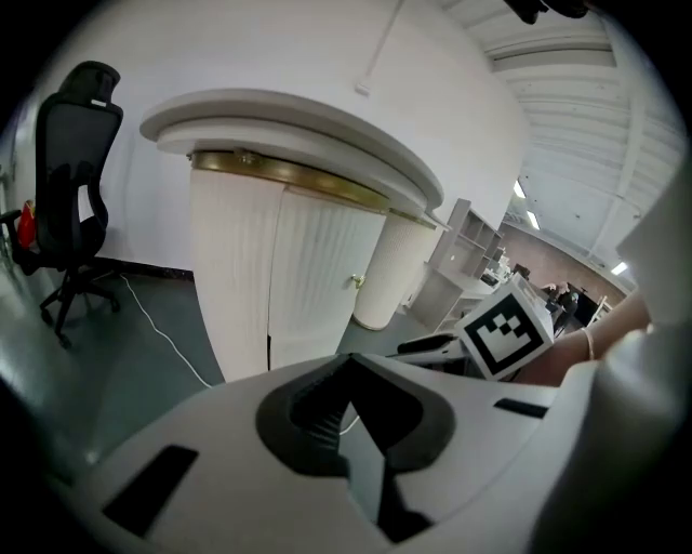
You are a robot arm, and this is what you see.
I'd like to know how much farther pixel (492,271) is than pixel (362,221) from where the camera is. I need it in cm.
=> roughly 268.2 cm
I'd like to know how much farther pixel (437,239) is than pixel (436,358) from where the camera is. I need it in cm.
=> roughly 109.1 cm
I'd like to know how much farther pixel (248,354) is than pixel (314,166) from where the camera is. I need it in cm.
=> roughly 13.6 cm
